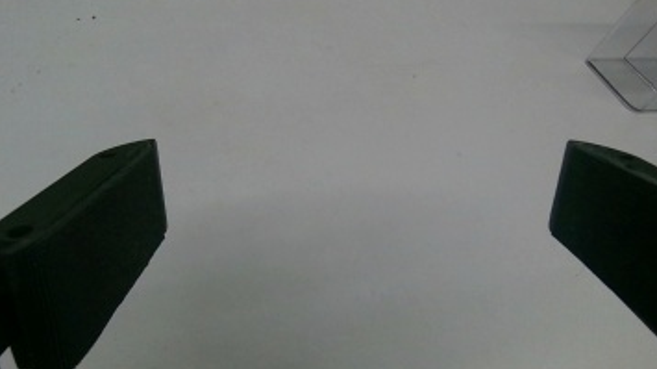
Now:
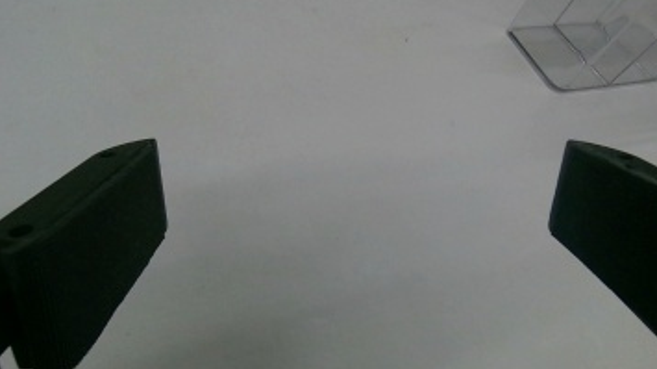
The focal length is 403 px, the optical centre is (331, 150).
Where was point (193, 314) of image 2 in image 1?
[217, 328]
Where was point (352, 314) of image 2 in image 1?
[364, 332]
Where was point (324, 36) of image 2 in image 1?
[336, 73]
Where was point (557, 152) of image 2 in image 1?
hidden
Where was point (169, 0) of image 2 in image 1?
[194, 39]
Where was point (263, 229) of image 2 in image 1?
[281, 250]
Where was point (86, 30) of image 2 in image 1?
[119, 65]
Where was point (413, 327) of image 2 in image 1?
[421, 345]
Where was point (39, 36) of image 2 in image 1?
[78, 69]
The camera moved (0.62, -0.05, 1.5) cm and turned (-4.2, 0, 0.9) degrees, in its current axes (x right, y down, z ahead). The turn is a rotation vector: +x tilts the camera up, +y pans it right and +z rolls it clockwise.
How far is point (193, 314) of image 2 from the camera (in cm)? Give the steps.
In image 1: (217, 328)
Lens distortion: small
Corrected for the turn = (217, 328) rotated by (4.2, 0, -0.9) degrees = (223, 295)
Shift in x = 223 - 193 = 30 px
Pixels from centre = 223 - 331 = -108 px
Depth = (focal length * move right - pixels from centre * move ahead) / shift = (403 * 0.62 - (-108) * 1.5) / 30 = (249.86 - (-162)) / 30 = 411.86 / 30 = 13.7 cm
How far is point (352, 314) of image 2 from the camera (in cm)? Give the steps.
In image 1: (364, 332)
Lens distortion: small
Corrected for the turn = (364, 332) rotated by (4.2, 0, -0.9) degrees = (366, 297)
Shift in y = 297 - 314 = -17 px
Pixels from centre = 297 - 150 = 147 px
Depth = (focal length * move down - pixels from centre * move ahead) / shift = (403 * (-0.05) - 147 * 1.5) / (-17) = (-20.15 - 220.5) / (-17) = -240.65 / (-17) = 14.2 cm
